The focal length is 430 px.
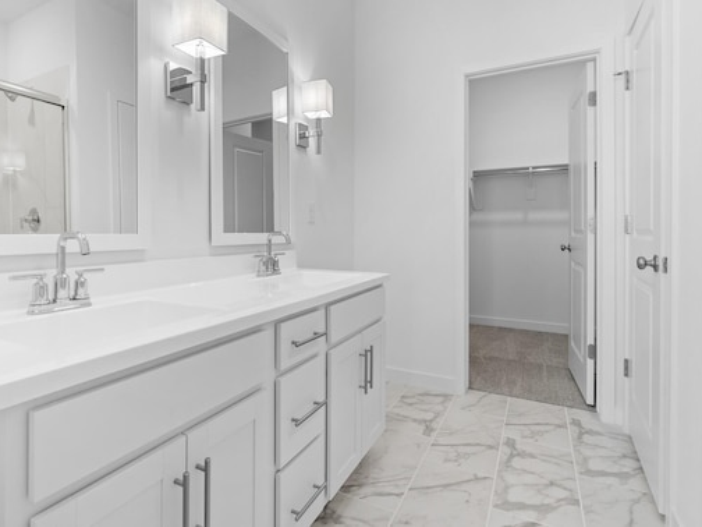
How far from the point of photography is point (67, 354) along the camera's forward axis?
2.07 ft

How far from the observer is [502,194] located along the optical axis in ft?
15.0

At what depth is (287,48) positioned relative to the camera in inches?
85.9

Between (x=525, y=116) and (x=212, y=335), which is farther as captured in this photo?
(x=525, y=116)

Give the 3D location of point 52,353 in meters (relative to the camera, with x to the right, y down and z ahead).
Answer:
(-0.48, 0.14, 0.66)

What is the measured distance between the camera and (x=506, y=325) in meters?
4.59

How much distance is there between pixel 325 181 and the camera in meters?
2.60

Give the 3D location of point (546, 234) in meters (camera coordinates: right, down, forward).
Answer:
(1.93, -0.28, 4.40)

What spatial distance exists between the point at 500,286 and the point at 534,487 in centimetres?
307

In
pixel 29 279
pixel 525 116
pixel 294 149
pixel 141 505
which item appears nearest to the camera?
pixel 141 505

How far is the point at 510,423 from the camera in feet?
7.62

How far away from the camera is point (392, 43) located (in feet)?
9.46

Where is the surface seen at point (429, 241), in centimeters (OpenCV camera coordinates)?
(50, -14, 281)

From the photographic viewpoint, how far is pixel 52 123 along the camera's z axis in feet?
3.64

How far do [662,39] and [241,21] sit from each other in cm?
158

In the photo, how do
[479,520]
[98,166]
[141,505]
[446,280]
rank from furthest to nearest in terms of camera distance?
[446,280], [479,520], [98,166], [141,505]

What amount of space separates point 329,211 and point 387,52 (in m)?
1.18

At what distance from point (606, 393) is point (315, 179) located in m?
1.96

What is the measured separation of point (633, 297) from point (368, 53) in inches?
85.5

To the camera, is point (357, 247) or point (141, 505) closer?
point (141, 505)

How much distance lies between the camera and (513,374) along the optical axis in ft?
10.2

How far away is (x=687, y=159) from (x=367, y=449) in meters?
1.47

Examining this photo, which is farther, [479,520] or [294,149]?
[294,149]
